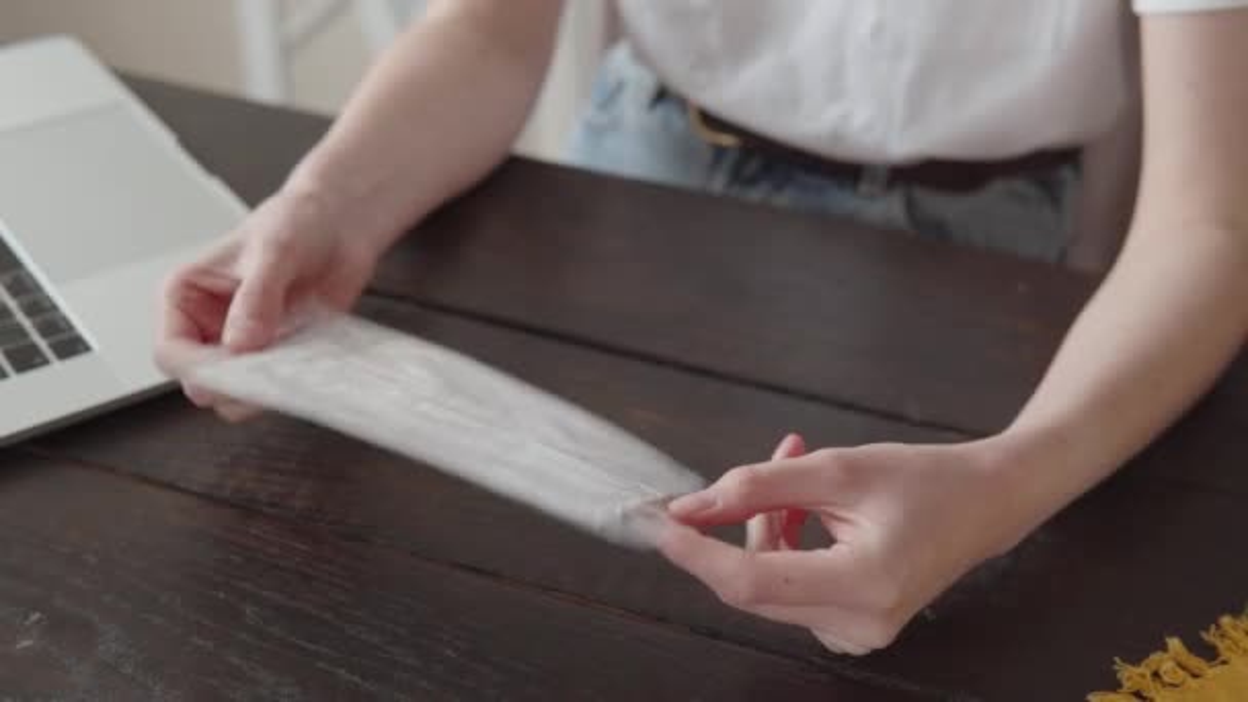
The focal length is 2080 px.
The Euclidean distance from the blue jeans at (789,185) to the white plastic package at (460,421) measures 41.3 centimeters.
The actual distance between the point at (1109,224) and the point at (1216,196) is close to 28.9 centimeters.
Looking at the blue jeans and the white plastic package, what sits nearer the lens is the white plastic package.
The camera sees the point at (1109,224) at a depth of 127.5 centimeters.
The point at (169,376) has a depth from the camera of 95.8 centimeters.
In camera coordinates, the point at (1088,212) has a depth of 126.1 centimeters.
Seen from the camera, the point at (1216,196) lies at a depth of 98.6 centimeters.
